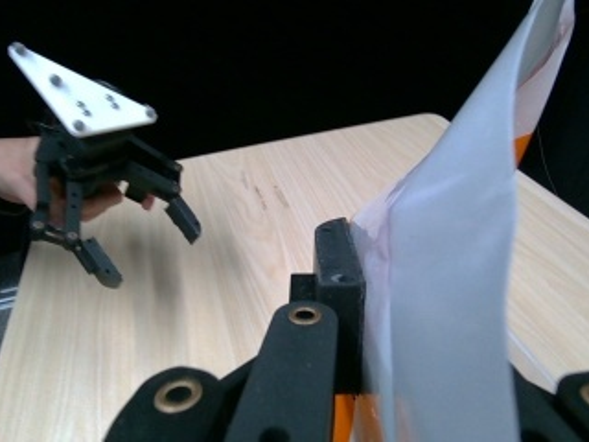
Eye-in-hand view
Taking depth into account, what's the distance between the spot at (232, 260) and the white three-cornered plate at (78, 94)? -> about 8.2 in
Report the depth value at the white three-cornered plate at (78, 94). -> about 11.0 in
Depth estimate for the spot at (341, 212), please. -> about 18.5 in
Compute the depth of the spot at (232, 260) in camera coordinates. -> about 16.5 in
What's the distance from my viewpoint to the spot at (258, 417)? -> about 2.0 in
Checking: how far is the spot at (179, 284) from my camera right now? -> about 15.6 in
The spot at (258, 417) to the spot at (534, 343), how far? -> about 13.7 in
